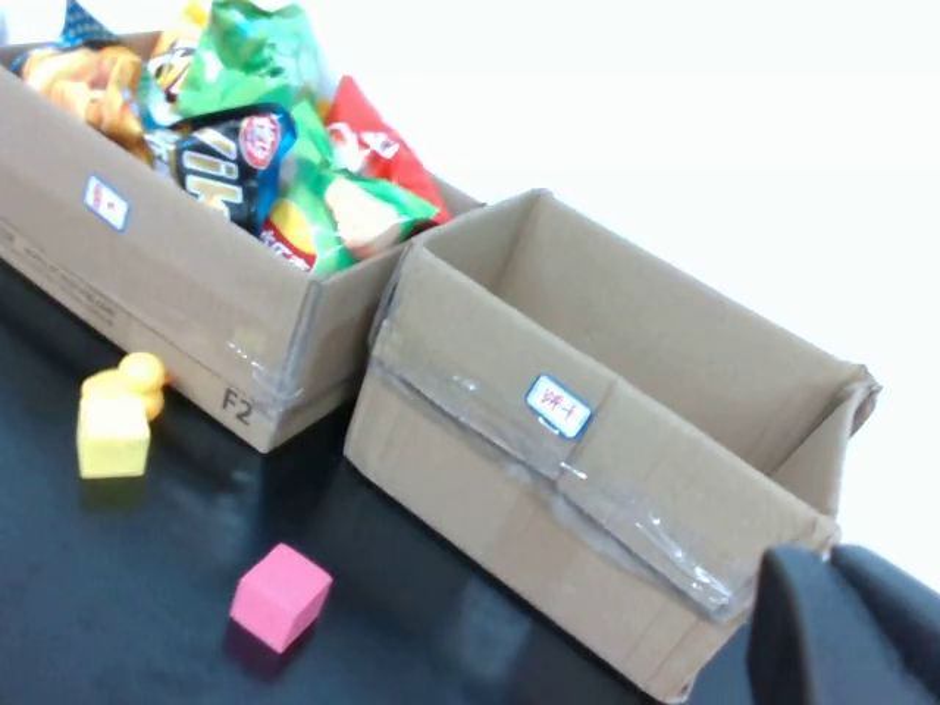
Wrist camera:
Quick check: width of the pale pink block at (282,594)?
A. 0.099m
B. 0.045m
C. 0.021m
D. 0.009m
B
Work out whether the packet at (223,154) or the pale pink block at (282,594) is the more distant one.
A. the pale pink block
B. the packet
B
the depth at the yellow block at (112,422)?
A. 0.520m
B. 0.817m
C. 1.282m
A
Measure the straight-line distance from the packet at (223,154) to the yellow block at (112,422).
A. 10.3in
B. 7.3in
B
